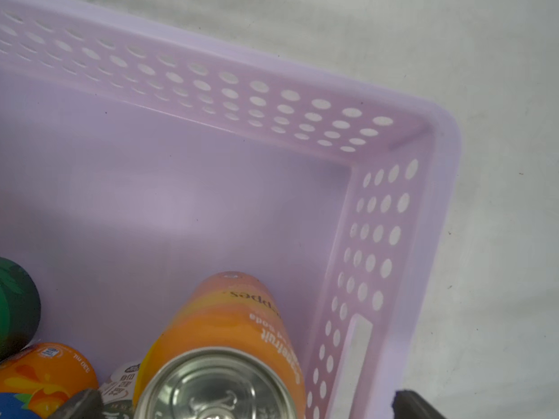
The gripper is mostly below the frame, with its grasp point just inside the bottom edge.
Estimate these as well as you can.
Input: how much further forward from fingertips to the basket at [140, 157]
a. 29.2 cm
b. 6.7 cm
c. 61.2 cm
d. 13.9 cm
Output: d. 13.9 cm
Input: does the tool need to go right to center on the basket
a. Yes
b. No
Output: b. No
Input: Compute the up-down displacement of the basket from the gripper's pointing axis in the gripper frame.
a. 4.1 cm down
b. 4.1 cm up
Output: b. 4.1 cm up
